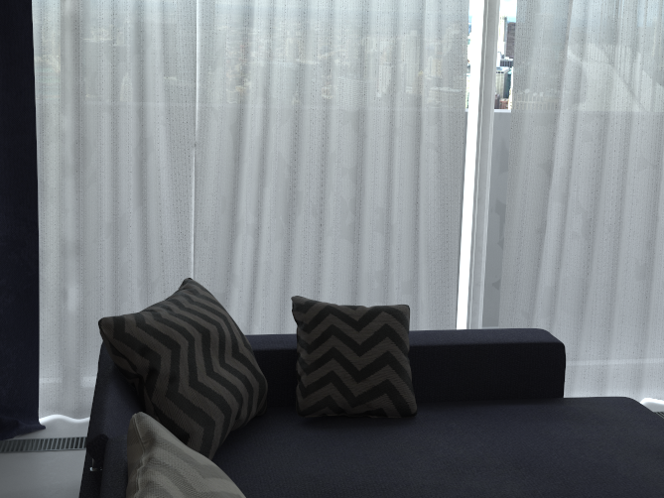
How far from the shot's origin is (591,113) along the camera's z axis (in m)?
3.69

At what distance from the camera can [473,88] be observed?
371 cm

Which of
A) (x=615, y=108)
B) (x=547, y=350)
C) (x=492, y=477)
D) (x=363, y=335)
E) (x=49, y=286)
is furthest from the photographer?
(x=615, y=108)

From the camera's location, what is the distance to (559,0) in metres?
3.51

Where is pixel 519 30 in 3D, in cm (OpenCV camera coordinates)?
(76, -89, 354)

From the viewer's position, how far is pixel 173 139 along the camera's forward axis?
3392 millimetres

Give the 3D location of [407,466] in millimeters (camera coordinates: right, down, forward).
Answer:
(211, 609, 2543)

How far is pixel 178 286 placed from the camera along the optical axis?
3.54 metres

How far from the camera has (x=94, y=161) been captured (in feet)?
11.1

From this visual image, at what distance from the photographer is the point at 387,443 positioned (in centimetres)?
269

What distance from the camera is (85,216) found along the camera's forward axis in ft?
11.1

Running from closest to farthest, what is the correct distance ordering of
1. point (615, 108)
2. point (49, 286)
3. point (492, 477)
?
point (492, 477) → point (49, 286) → point (615, 108)

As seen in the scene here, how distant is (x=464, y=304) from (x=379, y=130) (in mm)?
888

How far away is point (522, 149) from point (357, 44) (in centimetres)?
83

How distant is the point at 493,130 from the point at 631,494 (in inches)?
70.3

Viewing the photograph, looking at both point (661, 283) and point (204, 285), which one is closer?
point (204, 285)

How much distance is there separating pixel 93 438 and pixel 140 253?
1474 mm

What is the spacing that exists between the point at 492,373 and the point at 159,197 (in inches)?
56.6

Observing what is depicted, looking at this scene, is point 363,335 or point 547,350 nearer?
point 363,335

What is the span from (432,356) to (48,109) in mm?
1698

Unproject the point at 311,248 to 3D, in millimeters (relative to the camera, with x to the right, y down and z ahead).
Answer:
(-86, -4, 3618)

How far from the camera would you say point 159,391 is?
244 centimetres

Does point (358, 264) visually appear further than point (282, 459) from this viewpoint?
Yes
